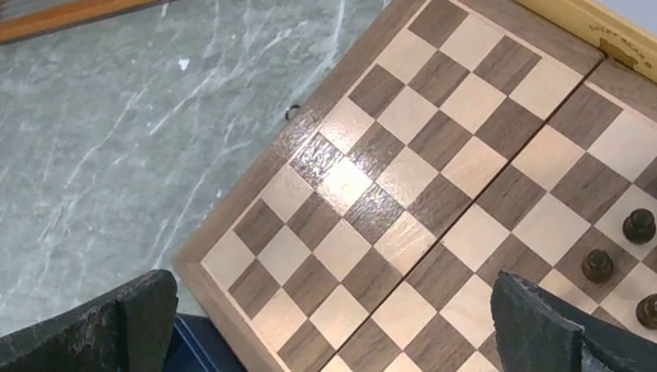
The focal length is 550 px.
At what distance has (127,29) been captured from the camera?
1.805ft

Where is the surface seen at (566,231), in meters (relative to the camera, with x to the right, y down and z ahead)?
(0.130, 0.025, 0.294)

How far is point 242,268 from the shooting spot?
14.95 inches

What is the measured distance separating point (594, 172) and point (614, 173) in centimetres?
1.0

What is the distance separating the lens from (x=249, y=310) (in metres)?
0.367

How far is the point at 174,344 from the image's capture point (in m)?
0.397

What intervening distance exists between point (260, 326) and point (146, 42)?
1.020 feet

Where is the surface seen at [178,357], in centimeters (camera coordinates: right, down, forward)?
(-11.0, 12.6, 40.3)

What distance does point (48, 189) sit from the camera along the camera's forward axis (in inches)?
20.98

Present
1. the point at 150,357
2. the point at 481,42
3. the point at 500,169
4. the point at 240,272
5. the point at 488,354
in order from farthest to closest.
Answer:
1. the point at 240,272
2. the point at 481,42
3. the point at 500,169
4. the point at 488,354
5. the point at 150,357

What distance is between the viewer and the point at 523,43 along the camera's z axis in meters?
0.338

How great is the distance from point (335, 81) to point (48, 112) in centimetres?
33.4

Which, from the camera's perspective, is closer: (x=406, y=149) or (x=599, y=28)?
(x=599, y=28)

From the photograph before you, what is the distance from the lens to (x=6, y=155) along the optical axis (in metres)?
0.577

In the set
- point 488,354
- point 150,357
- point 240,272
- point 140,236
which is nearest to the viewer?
point 150,357

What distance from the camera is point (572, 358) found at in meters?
0.089

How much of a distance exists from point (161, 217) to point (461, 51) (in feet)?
0.886

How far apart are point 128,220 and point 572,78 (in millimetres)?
362

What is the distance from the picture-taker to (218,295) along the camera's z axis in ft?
1.252

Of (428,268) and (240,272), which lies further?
(240,272)

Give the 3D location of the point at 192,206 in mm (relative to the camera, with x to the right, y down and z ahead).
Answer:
(-109, 17, 448)

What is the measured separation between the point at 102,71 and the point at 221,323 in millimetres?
305

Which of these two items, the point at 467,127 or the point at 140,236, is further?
the point at 140,236
